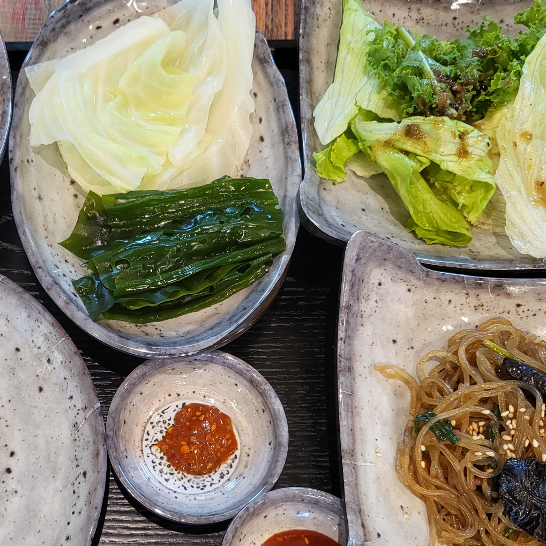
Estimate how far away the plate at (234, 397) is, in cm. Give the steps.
Edges: (106, 436), (288, 436)
Physical size ≈ 9.0 cm
Apparent size = 288 − 106 = 182 px
Focal length ≈ 800 px
Depth = focal length × physical size / apparent size = 800 × 9.0 / 182 = 39.6 cm
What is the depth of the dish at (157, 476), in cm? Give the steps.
Edges: (106, 437), (288, 437)
Physical size ≈ 9.0 cm
Apparent size = 288 − 106 = 182 px
Depth = focal length × physical size / apparent size = 800 × 9.0 / 182 = 39.6 cm
